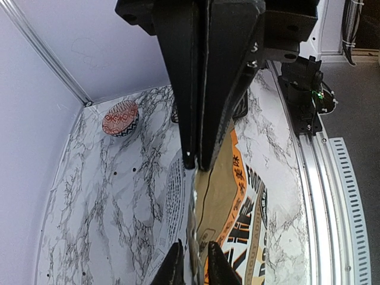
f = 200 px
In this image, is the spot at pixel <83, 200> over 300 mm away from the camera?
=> Yes
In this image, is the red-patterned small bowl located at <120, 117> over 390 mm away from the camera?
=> Yes
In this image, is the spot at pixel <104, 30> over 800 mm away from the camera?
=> No
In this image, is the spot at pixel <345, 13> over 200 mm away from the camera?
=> Yes
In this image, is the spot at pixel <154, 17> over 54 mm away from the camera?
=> Yes
